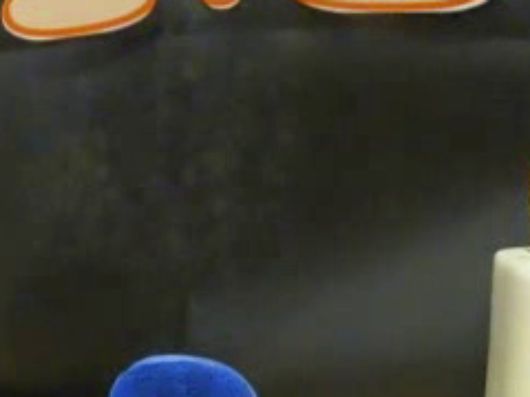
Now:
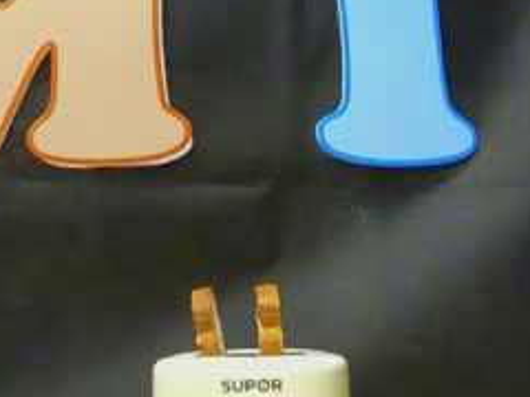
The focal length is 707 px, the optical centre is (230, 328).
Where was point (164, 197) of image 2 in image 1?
[459, 54]
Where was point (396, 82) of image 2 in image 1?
out of view
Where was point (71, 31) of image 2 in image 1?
out of view
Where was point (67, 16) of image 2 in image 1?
out of view
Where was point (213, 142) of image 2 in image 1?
out of view
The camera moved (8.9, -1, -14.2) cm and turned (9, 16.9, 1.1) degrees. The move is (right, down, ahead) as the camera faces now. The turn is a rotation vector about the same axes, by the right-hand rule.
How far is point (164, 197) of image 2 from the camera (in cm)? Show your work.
In image 1: (459, 54)
Lens distortion: too large to triangulate
Depth by eye ≈ 69.7 cm
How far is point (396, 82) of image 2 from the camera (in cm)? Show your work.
In image 1: out of view, so can't triangulate
Depth by eye ≈ 70.4 cm
